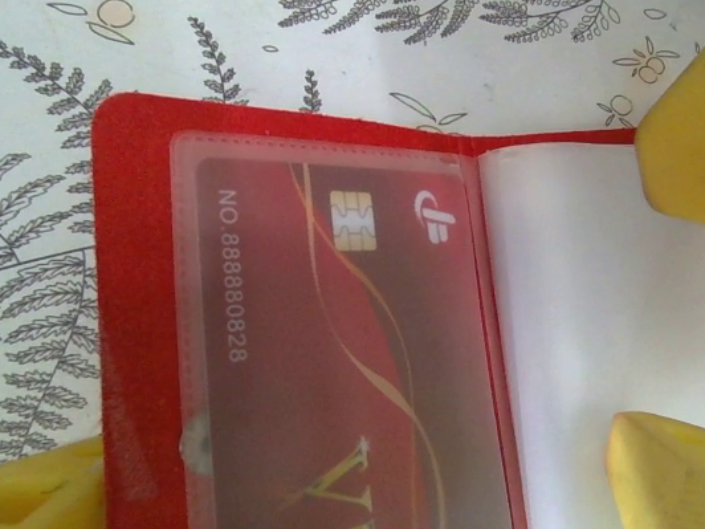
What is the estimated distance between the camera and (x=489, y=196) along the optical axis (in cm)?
10.5

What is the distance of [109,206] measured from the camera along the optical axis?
0.257ft

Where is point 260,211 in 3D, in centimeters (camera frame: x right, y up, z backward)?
(-1.5, 0.9, -8.6)

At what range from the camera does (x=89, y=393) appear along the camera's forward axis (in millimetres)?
99

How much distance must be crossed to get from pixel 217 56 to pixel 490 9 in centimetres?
6.7

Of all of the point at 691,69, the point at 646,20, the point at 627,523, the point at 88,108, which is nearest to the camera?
the point at 691,69

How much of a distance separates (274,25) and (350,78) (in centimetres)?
2.1

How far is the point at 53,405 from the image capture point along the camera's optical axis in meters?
0.10

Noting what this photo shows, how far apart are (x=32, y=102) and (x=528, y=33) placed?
113mm

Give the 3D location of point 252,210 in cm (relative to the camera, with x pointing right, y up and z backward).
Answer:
(-1.6, 0.9, -8.5)

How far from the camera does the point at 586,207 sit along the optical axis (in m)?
0.10

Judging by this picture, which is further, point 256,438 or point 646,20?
point 646,20

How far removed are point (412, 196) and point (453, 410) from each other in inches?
1.59

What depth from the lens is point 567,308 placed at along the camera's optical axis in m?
0.10

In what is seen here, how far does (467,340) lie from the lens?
97 millimetres

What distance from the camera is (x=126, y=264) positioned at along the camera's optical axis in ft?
0.25

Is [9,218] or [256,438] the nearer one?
[256,438]

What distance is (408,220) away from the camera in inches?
3.82

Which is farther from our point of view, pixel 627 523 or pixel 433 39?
pixel 433 39

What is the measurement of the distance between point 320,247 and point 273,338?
0.68 inches

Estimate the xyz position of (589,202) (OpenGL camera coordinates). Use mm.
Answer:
(50, 13, -105)

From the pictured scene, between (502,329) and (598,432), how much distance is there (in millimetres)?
27

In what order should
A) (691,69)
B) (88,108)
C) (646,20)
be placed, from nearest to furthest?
(691,69), (88,108), (646,20)
